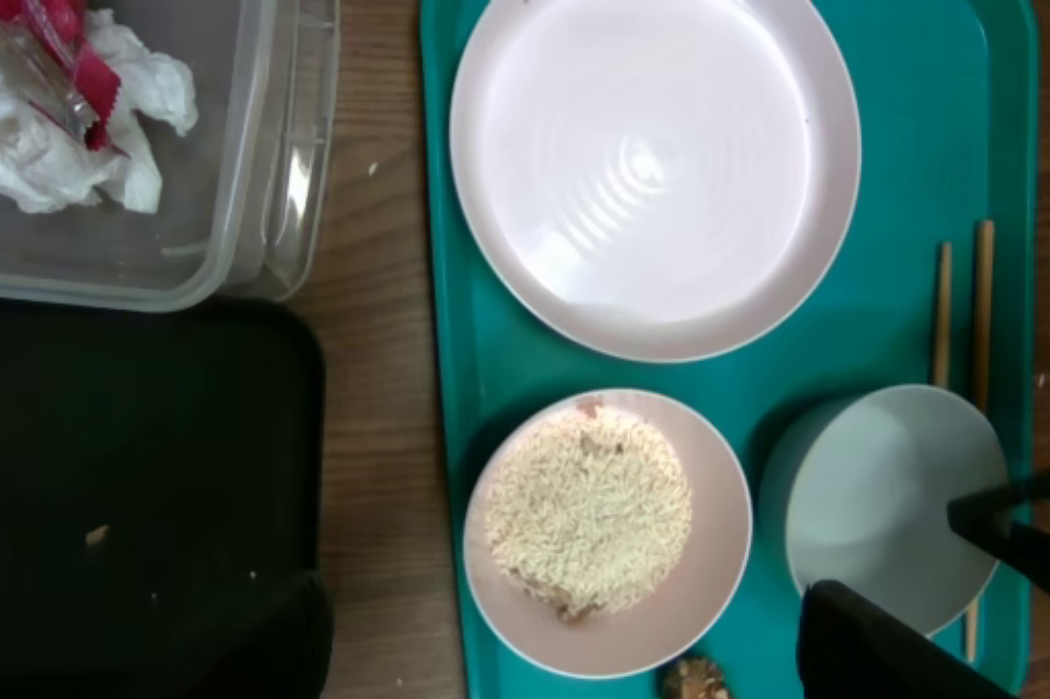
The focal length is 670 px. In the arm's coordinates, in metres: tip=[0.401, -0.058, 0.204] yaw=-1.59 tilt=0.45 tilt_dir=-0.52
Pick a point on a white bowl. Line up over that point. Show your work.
White bowl: at (614, 646)
Where the gripper would land: (460, 419)
Offset right in the image ≈ 0.065 m
Offset up in the image ≈ -0.098 m
Image right, in the arm's axes = (cos(yaw), sin(yaw)) = (cos(-1.59), sin(-1.59)) = (-0.019, -1.000)
Image up, in the arm's axes = (-sin(yaw), cos(yaw)) = (1.000, -0.019)
Move = offset right × image right + offset up × image up = 0.065 × (-0.019, -1.000) + (-0.098) × (1.000, -0.019) = (-0.099, -0.063) m
Goal = tip + move = (0.401, -0.058) + (-0.099, -0.063) = (0.302, -0.121) m
Distance to move = √((-0.099)² + (-0.063)²) = 0.117 m
Lined up to begin with (within 0.02 m)? 0.117 ≥ 0.02, so no
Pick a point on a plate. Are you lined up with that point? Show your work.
Plate: at (659, 132)
Where the gripper would land: (460, 419)
Offset right in the image ≈ 0.090 m
Offset up in the image ≈ 0.130 m
Image right, in the arm's axes = (cos(yaw), sin(yaw)) = (cos(-1.59), sin(-1.59)) = (-0.019, -1.000)
Image up, in the arm's axes = (-sin(yaw), cos(yaw)) = (1.000, -0.019)
Move = offset right × image right + offset up × image up = 0.090 × (-0.019, -1.000) + 0.130 × (1.000, -0.019) = (0.128, -0.092) m
Goal = tip + move = (0.401, -0.058) + (0.128, -0.092) = (0.529, -0.150) m
Distance to move = √(0.128² + (-0.092)²) = 0.158 m
Lined up (within 0.02 m)? 0.158 ≥ 0.02, so no
